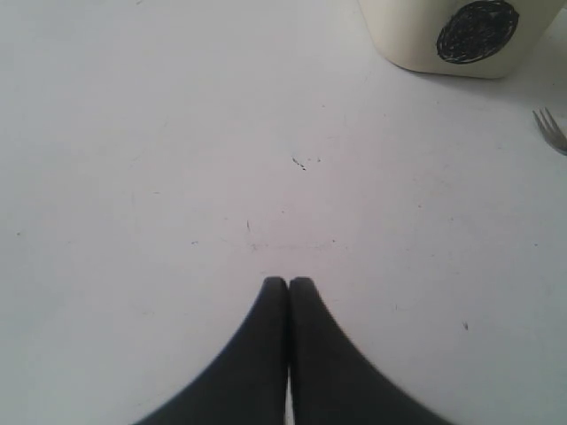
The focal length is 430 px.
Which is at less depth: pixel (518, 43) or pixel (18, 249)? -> Pixel (18, 249)
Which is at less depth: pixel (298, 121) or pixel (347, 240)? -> Pixel (347, 240)
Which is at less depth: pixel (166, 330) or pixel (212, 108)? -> Pixel (166, 330)
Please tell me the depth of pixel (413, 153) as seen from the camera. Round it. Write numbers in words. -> Thirty-nine centimetres
